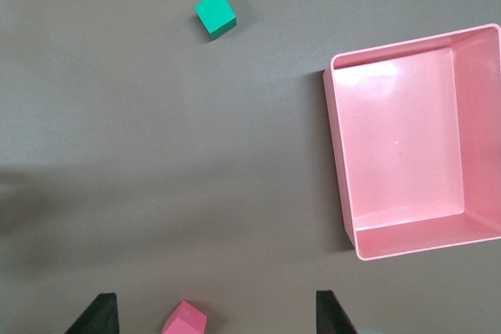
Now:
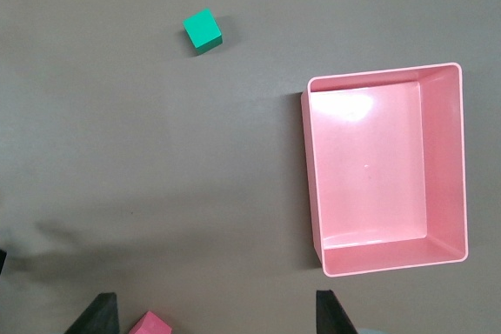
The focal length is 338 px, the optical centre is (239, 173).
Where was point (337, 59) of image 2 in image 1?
[359, 31]
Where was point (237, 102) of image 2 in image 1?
[257, 86]
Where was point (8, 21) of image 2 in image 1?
[19, 23]
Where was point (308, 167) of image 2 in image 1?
[334, 148]
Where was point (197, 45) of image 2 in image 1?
[210, 30]
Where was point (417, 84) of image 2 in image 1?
[450, 51]
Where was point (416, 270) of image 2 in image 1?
[453, 247]
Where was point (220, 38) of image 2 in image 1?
[234, 21]
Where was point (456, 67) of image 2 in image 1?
[495, 28]
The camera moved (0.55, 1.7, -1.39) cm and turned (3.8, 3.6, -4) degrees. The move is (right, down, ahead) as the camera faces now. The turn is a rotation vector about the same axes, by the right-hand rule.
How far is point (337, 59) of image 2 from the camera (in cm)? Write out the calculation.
Same point in image 1: (359, 31)
Lens distortion: small
Corrected for the turn = (359, 31) rotated by (-3.8, -3.6, 4) degrees = (341, 67)
Parallax in y = 67 - 59 = 8 px, too small to triangulate
Depth by eye ≈ 60.5 cm
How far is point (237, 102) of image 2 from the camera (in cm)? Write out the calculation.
Same point in image 1: (257, 86)
Lens distortion: small
Corrected for the turn = (257, 86) rotated by (-3.8, -3.6, 4) degrees = (241, 110)
Parallax in y = 110 - 102 = 8 px, too small to triangulate
Depth by eye ≈ 61.2 cm
